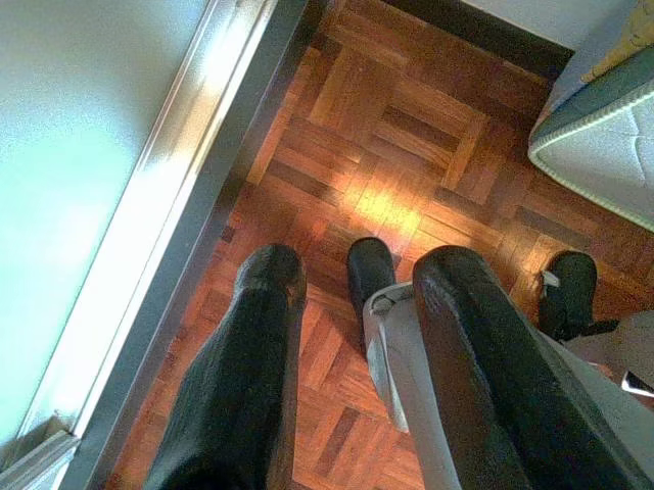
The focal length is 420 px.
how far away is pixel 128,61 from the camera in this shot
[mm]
Close to 395 millimeters.
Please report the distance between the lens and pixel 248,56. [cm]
Roughly 51.8 centimeters from the viewpoint.
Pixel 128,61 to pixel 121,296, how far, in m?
I'd say 0.293 meters.
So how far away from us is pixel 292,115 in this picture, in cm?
It's roughly 62.0 centimeters from the lens.
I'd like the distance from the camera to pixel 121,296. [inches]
21.3 inches from the camera.
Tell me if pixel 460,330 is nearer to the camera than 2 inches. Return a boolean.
False
